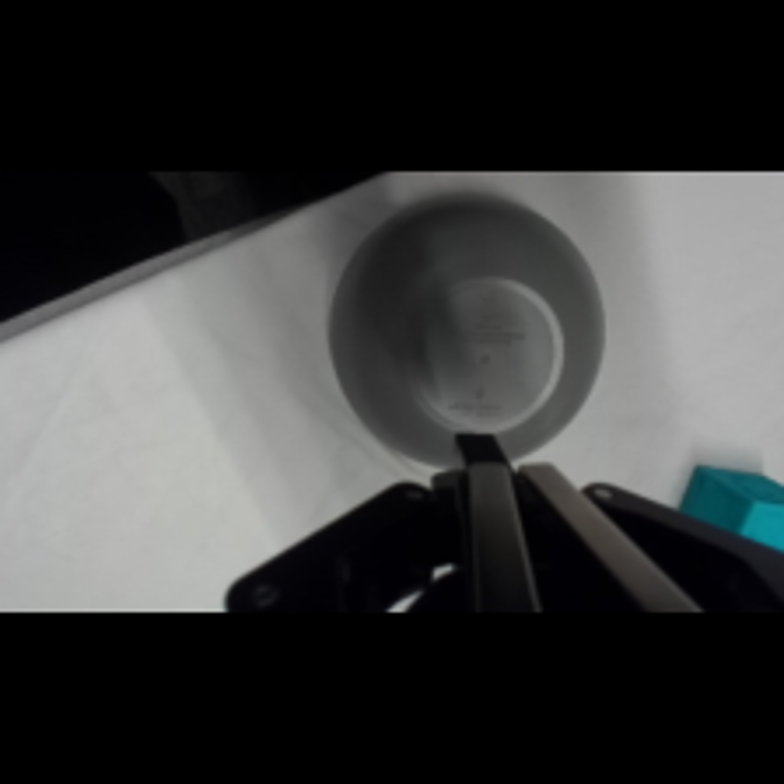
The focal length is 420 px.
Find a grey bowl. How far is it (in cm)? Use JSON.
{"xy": [460, 313], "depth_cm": 21.9}
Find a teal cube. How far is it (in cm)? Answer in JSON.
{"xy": [743, 505], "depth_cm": 27.2}
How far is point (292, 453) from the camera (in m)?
0.296
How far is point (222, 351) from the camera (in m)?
0.275
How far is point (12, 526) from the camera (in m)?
0.304
